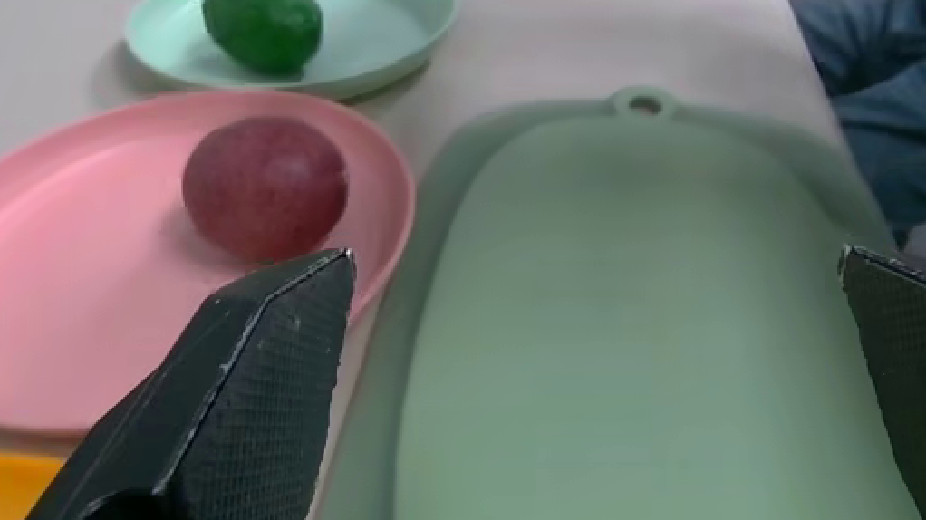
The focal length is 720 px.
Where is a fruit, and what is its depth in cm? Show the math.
Location: (267, 187)
Endpoints: (182, 190), (347, 190)
Span in pixels = 347 - 182 = 165 px
True span ~ 6.1 cm
Distance from the camera = focal length * true span / span in pixels = 720 * 6.1 / 165 = 26.6 cm
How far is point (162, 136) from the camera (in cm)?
34.1
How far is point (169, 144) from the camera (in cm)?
34.0
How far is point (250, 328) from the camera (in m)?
0.070
